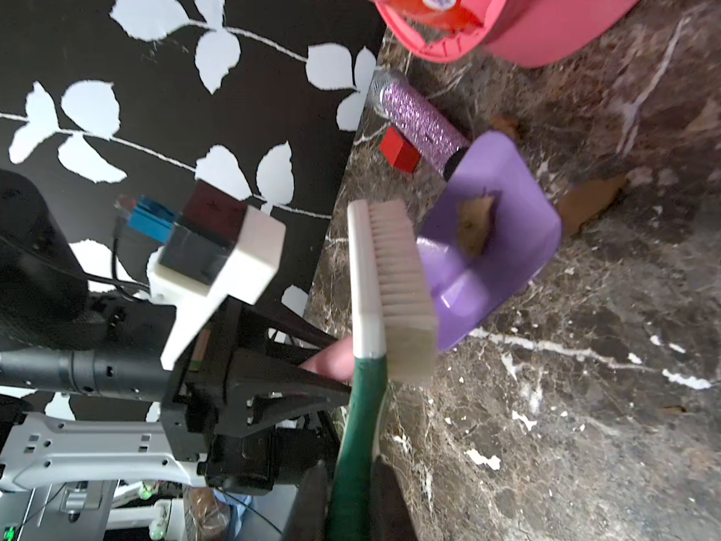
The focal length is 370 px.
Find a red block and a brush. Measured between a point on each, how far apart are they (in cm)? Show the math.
Red block: pixel (403, 157), depth ~ 42.3 cm
Brush: pixel (392, 312), depth ~ 11.9 cm
Difference in the image plane ~ 14.1 cm
Depth difference = 42.3 - 11.9 = 30.4 cm
Straight-line distance = sqrt(difference in the image plane**2 + depth difference**2) = sqrt(14.1**2 + 30.4**2) = 33.5 cm
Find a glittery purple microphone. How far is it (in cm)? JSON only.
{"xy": [425, 128], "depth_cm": 35.7}
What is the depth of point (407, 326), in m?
0.115
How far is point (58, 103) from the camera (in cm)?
55.4
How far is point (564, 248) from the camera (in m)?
0.239
